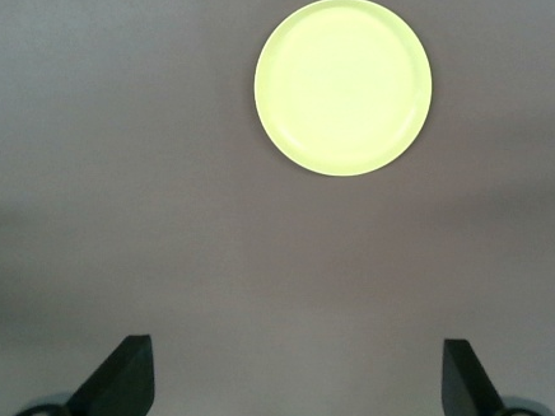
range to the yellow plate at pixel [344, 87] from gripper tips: 39.1 cm
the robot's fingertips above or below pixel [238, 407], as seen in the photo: above
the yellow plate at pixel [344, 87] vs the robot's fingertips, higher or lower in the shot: higher
